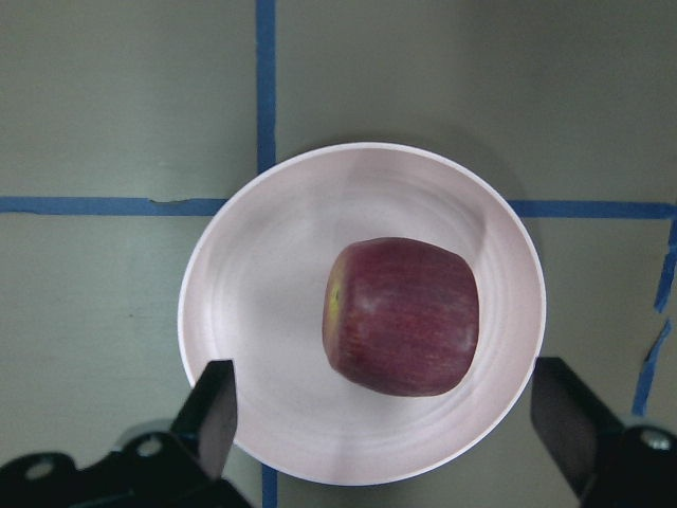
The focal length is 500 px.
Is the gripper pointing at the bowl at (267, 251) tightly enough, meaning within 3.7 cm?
no
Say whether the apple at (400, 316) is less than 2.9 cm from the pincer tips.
no
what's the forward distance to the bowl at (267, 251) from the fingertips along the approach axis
roughly 11.6 cm
